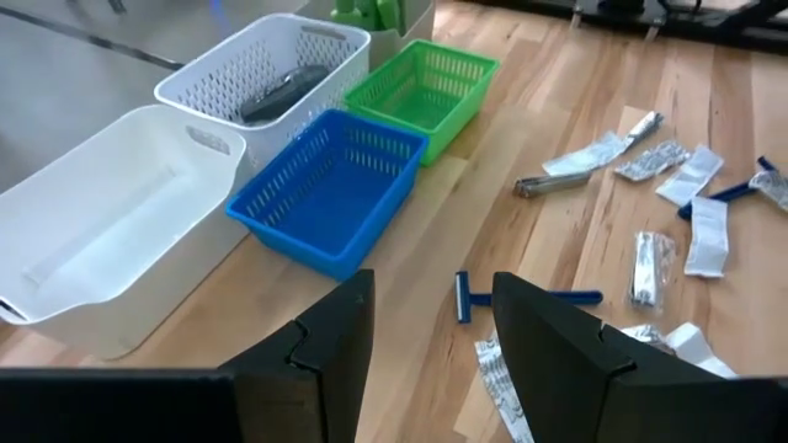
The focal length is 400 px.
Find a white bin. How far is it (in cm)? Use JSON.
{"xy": [118, 233], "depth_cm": 37.1}
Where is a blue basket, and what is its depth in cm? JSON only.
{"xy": [318, 204], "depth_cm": 38.5}
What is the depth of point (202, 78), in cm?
41.6
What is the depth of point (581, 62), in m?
0.542
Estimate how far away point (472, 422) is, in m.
0.261
